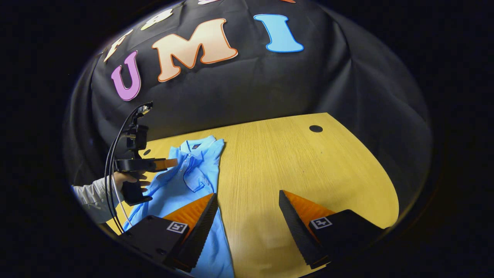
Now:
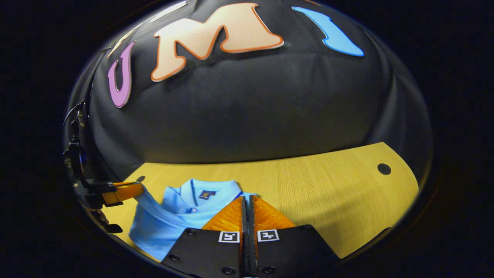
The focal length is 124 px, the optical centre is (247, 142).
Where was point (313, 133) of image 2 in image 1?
[259, 106]
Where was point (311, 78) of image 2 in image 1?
[254, 74]
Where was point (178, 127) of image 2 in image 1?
[178, 109]
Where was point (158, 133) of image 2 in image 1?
[162, 115]
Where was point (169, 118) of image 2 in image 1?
[171, 104]
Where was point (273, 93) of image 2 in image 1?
[231, 85]
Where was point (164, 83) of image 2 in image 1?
[167, 83]
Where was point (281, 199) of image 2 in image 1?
[237, 141]
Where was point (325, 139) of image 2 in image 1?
[269, 110]
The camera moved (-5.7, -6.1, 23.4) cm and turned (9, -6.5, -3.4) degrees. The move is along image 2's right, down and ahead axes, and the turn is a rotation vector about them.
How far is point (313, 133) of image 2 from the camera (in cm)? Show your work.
Match in image 1: (259, 106)
Lens distortion: too large to triangulate
Depth by eye ≈ 30.0 cm
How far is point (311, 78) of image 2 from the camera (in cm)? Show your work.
Match in image 1: (254, 74)
Lens distortion: too large to triangulate
Depth by eye ≈ 22.6 cm
